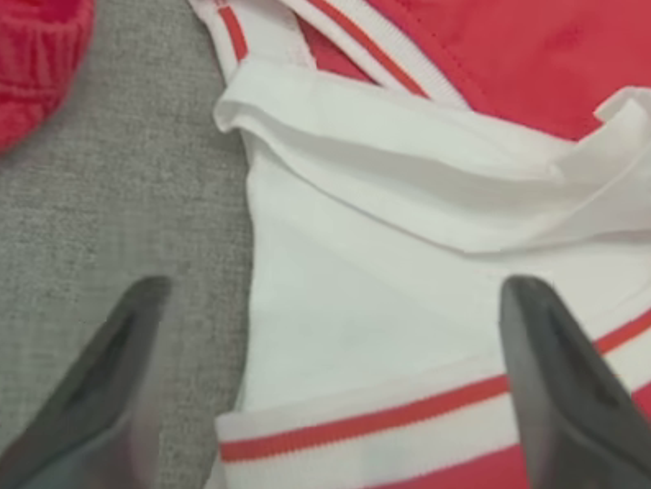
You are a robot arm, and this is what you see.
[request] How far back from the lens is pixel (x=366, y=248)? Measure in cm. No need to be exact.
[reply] Depth: 18 centimetres.
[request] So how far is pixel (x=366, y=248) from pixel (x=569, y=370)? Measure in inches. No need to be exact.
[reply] About 4 inches.
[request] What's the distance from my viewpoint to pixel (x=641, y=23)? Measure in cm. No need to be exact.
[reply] I'd say 23 centimetres.
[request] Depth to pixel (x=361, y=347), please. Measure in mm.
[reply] The camera is 162 millimetres from pixel (x=361, y=347).
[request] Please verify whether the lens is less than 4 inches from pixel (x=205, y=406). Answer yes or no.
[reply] no
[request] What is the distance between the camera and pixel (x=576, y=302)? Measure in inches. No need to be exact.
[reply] Looks like 7 inches.
